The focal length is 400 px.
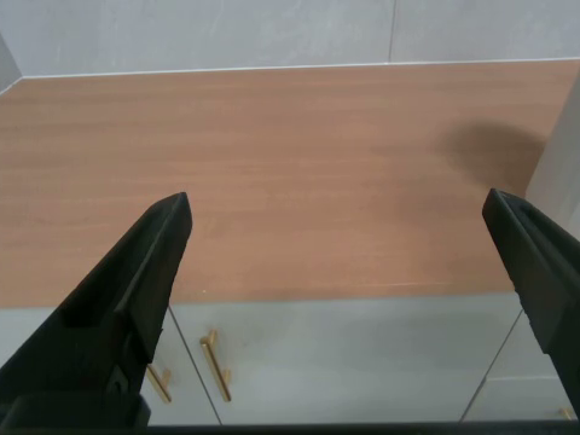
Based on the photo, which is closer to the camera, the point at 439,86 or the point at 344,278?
the point at 344,278

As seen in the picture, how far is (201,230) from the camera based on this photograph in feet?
1.41

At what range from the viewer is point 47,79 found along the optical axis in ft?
2.68

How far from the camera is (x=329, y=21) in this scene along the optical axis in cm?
74.9

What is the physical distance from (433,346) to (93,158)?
0.51 m

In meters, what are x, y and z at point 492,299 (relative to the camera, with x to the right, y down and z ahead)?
(0.189, 0.076, 0.352)

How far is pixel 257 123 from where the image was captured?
61.2 cm

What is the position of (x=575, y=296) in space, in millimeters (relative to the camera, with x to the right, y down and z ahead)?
(63, 17, 81)

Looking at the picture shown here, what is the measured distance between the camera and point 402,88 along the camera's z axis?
69.4 cm

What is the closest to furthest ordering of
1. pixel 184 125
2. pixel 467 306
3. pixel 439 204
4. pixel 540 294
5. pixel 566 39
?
pixel 540 294
pixel 467 306
pixel 439 204
pixel 184 125
pixel 566 39

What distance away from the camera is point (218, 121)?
0.63 meters

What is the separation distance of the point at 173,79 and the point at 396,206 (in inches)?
21.65

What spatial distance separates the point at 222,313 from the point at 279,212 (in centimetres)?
13.3

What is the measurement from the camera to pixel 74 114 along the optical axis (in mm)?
679

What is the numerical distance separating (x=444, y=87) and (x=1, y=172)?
27.84 inches

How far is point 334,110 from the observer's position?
0.64 meters

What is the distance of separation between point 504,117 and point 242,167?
414 millimetres

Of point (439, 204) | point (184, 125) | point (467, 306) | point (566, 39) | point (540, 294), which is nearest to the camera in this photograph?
point (540, 294)

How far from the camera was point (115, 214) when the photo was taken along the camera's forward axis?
0.46 m

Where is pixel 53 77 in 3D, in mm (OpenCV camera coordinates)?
(-482, -286, 823)

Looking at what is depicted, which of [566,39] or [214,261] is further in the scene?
[566,39]

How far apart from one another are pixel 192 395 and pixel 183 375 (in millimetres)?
66

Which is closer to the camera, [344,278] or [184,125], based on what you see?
[344,278]
